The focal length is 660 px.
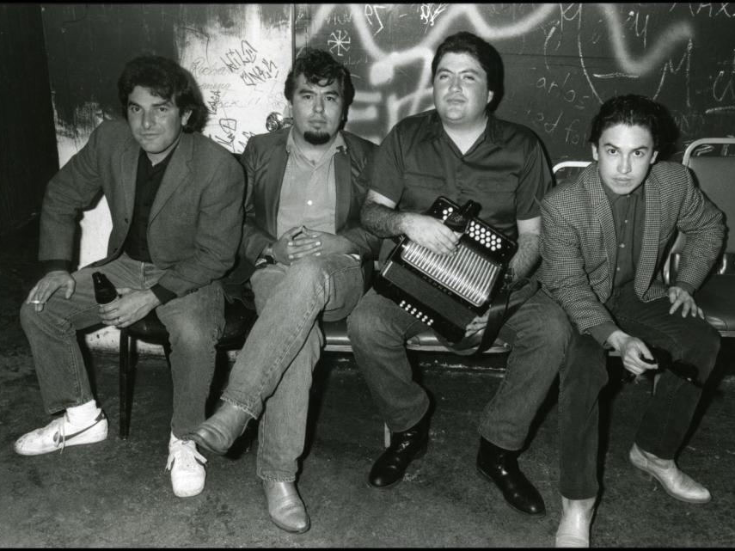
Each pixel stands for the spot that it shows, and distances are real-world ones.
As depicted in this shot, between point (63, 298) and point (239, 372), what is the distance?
1.09m

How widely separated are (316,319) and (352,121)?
5.11 ft

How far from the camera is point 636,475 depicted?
319 centimetres

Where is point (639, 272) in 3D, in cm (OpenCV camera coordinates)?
(131, -1, 316)

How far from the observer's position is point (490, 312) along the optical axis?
9.82ft

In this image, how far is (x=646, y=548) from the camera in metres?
2.71

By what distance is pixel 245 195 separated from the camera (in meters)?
3.54

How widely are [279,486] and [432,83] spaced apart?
216 cm

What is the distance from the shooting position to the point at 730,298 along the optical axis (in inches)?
133

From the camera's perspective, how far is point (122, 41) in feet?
12.6

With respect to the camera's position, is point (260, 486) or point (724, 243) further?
point (724, 243)

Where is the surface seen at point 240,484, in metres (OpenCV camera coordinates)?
(-0.59, 0.98, 3.10)

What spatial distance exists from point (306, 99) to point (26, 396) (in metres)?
2.32

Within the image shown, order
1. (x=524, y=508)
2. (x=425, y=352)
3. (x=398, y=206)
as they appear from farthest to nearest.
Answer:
1. (x=425, y=352)
2. (x=398, y=206)
3. (x=524, y=508)

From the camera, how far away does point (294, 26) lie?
3.85m

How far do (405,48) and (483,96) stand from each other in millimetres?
871

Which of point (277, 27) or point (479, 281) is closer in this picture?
point (479, 281)

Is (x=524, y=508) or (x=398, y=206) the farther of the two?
(x=398, y=206)

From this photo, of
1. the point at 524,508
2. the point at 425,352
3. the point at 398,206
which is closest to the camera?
the point at 524,508

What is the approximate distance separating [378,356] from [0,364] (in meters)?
2.62

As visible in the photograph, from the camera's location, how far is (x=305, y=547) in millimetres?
2716

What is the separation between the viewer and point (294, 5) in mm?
3820

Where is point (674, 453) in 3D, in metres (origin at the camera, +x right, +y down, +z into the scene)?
(1.42, 0.82, 3.05)
